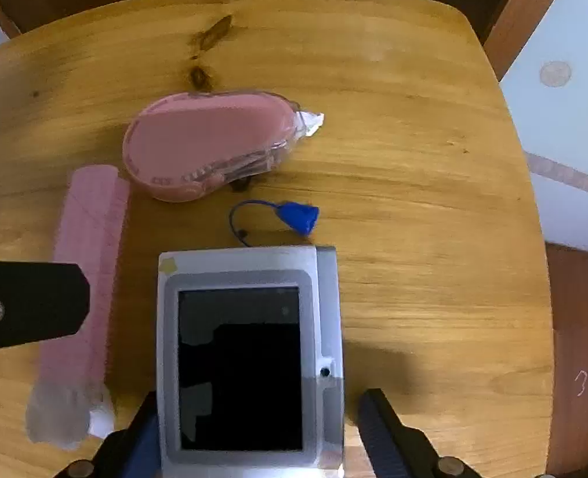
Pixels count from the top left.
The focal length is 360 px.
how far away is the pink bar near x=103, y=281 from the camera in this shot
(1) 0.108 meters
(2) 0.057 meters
(1)

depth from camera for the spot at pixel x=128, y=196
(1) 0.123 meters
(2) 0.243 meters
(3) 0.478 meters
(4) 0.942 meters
(1)

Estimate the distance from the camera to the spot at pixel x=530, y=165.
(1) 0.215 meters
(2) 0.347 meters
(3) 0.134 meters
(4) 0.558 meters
(4)

